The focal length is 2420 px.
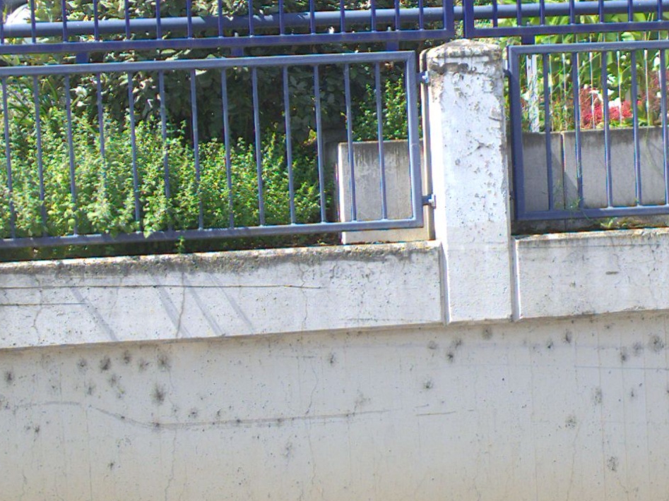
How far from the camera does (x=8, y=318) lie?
9931 mm

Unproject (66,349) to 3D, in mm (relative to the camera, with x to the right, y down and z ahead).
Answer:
(-1108, 408, 9999)

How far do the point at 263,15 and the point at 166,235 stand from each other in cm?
108

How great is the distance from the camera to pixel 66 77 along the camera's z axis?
396 inches

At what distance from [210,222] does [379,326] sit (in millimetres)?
833

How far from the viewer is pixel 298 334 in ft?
33.2

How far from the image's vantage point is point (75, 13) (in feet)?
36.9

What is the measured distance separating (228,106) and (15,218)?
1.28 m

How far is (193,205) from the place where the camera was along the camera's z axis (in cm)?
1023

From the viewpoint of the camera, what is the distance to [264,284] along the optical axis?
1010cm

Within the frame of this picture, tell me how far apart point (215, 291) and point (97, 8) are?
5.45 ft

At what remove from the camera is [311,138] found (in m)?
10.8

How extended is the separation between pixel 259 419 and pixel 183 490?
0.44m

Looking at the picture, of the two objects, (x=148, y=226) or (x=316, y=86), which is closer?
(x=148, y=226)

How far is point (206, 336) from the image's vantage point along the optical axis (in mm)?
10036

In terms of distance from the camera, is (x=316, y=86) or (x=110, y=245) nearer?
(x=110, y=245)

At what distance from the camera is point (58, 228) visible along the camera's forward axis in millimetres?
10104

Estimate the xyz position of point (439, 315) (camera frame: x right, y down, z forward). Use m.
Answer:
(0.44, 0.27, 10.16)

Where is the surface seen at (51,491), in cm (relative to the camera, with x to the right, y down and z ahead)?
(-119, 100, 1012)

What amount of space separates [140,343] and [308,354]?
72cm
